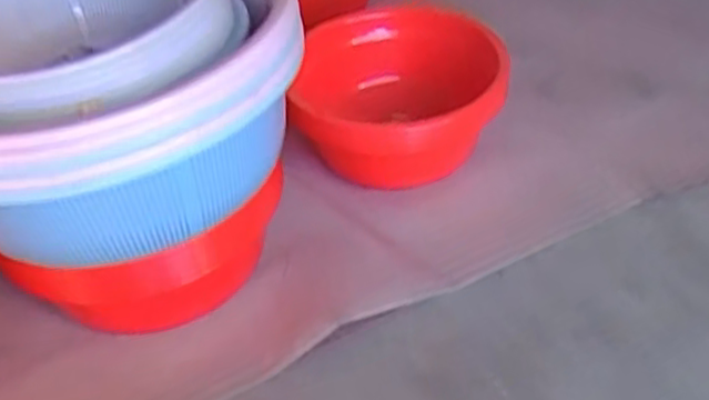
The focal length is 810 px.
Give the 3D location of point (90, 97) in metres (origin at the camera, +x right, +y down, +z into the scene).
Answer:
(-0.228, -0.089, 0.706)

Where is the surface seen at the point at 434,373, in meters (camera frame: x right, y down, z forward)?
(0.085, 0.184, 0.862)

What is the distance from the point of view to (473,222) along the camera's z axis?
0.991 m

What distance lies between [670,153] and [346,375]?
510 millimetres

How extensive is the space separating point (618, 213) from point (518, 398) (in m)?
0.293

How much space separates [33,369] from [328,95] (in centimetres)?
52.4

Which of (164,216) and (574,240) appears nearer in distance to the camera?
(164,216)

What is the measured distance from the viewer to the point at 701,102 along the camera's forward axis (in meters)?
1.104

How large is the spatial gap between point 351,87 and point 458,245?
0.307 meters

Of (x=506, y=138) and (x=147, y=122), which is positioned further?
(x=506, y=138)

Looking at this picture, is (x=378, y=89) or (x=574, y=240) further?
(x=378, y=89)

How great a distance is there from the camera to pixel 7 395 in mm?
877

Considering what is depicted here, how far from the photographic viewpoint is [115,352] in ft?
3.022

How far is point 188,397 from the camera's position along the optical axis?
87.9 centimetres

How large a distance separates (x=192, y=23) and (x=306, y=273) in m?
0.336

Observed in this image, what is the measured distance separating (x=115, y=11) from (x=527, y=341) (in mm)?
590

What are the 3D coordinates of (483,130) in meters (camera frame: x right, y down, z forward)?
(0.160, -0.086, 1.013)

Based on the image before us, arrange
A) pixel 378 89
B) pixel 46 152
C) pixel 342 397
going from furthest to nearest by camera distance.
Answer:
pixel 378 89 > pixel 342 397 > pixel 46 152

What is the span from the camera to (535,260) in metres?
0.959

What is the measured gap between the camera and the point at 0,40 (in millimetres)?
904

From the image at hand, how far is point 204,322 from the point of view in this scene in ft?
3.020

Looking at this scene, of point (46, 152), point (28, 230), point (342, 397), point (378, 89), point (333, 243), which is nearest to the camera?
point (46, 152)

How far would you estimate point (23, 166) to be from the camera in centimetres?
63.4
